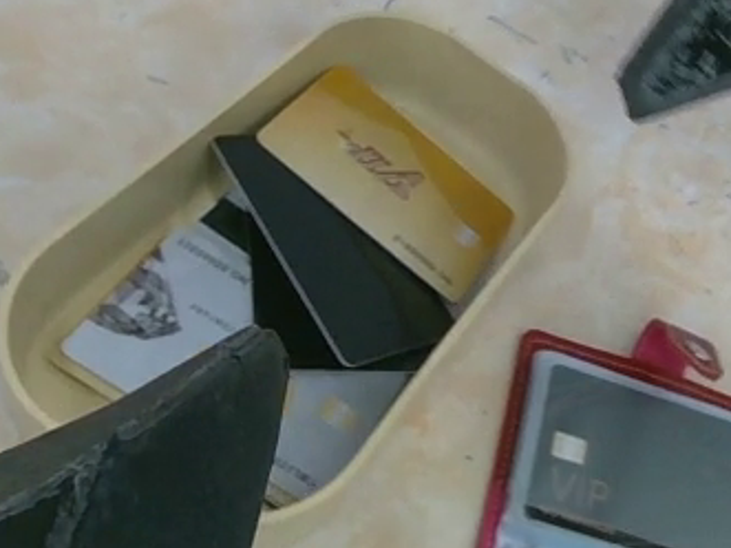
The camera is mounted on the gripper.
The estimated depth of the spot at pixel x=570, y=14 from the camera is 42.8 cm.
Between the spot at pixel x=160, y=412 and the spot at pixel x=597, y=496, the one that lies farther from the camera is the spot at pixel x=597, y=496.
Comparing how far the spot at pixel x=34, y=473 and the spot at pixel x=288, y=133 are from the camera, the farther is the spot at pixel x=288, y=133.
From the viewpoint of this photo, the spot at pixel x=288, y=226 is 30.4 cm away.
